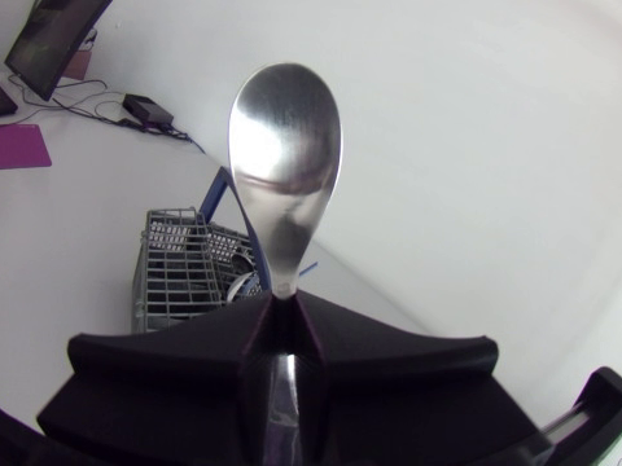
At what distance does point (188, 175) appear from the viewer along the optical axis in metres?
0.746

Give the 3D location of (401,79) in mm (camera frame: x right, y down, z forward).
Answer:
(237, -387, 656)

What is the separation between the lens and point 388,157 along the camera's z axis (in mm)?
708

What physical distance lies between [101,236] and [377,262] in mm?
636

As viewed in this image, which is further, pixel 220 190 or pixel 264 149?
pixel 220 190

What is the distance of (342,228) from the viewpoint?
31.11 inches

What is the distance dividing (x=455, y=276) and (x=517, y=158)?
13.03 inches

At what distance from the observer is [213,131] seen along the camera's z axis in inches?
36.97

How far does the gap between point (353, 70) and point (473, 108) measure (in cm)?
33.3

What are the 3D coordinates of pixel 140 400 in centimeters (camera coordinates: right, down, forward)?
(-2.6, 2.7, 3.6)

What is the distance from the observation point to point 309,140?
92 mm

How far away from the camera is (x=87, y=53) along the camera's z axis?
4.312 ft

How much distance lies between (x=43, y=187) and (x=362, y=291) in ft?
2.443

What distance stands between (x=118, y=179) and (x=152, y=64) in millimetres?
892

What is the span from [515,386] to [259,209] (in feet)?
3.047

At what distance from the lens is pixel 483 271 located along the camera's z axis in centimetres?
64.1

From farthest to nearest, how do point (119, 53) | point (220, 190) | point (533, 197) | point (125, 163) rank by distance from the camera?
1. point (119, 53)
2. point (125, 163)
3. point (533, 197)
4. point (220, 190)

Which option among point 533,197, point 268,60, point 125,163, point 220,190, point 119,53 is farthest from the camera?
point 119,53

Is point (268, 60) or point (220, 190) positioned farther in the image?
point (268, 60)

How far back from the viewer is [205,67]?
3.013 feet

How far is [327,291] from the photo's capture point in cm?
63.3

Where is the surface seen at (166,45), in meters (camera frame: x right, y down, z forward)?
(-0.630, -0.833, 1.002)

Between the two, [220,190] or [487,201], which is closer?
[220,190]
